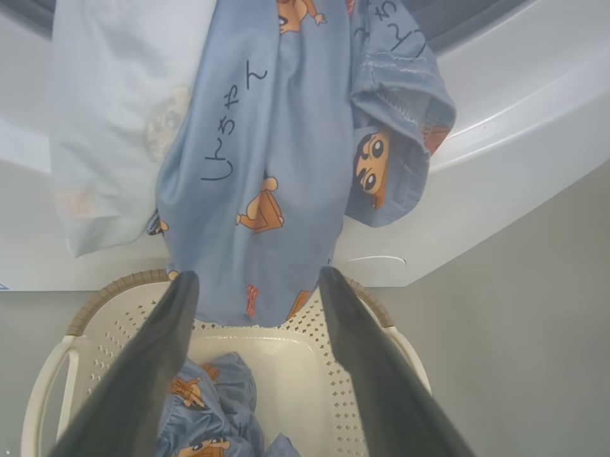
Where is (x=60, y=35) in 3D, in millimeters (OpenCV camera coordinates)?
(-95, -77, 111)

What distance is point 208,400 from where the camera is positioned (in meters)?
0.268

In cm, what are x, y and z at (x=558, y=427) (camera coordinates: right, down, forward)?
(37.8, 29.7, 47.2)

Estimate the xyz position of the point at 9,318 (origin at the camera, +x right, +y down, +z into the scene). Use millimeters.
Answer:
(-323, 98, 293)

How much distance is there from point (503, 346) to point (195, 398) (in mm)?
482

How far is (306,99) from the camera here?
151 mm

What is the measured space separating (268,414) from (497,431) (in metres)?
0.326

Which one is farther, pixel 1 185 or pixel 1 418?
pixel 1 418

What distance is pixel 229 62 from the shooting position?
134 mm

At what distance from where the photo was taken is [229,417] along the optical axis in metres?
0.277

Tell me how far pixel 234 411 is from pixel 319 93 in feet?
0.922

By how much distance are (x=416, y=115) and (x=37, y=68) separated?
0.187 meters

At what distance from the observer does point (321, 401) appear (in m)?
0.366

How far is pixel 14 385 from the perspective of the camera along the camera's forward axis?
266 millimetres

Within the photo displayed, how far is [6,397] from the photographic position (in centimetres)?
25.9

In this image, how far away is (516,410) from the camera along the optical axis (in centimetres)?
46.2

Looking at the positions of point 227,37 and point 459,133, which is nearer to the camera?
point 227,37

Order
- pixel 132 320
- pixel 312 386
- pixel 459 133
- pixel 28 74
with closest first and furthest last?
pixel 28 74, pixel 459 133, pixel 132 320, pixel 312 386

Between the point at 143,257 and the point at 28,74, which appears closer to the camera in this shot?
the point at 28,74

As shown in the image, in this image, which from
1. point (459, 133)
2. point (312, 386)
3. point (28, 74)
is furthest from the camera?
point (312, 386)

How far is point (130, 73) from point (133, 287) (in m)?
0.177

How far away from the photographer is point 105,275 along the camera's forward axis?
0.290 meters

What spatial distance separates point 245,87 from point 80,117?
7.4 cm
